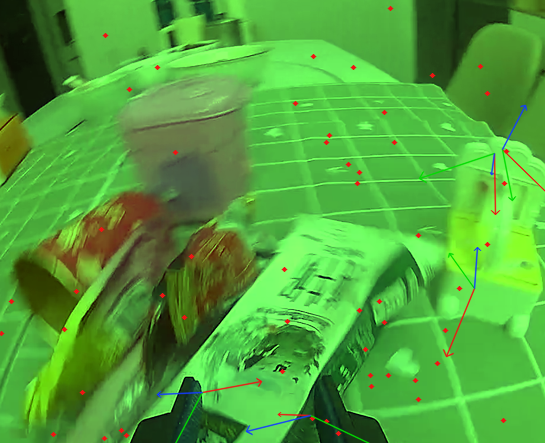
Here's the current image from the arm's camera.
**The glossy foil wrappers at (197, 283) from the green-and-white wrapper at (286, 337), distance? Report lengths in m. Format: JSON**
{"estimate_m": 0.043}

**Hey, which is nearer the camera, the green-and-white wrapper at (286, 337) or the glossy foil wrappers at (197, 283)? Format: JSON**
{"estimate": "green-and-white wrapper"}

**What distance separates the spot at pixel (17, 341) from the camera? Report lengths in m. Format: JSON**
{"estimate_m": 0.189}

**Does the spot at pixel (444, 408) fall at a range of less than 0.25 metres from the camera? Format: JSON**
{"estimate": true}

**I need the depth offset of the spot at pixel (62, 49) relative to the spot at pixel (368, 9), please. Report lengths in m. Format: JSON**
{"estimate_m": 1.798}

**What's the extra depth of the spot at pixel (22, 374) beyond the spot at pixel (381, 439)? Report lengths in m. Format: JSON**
{"estimate_m": 0.092}

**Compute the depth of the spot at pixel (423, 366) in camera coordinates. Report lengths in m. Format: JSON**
{"estimate_m": 0.153}

